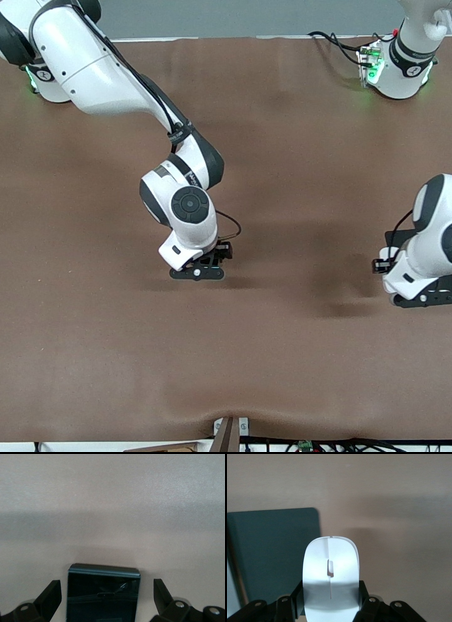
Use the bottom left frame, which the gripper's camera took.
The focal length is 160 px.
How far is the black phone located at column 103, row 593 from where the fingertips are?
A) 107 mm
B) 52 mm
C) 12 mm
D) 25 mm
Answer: C
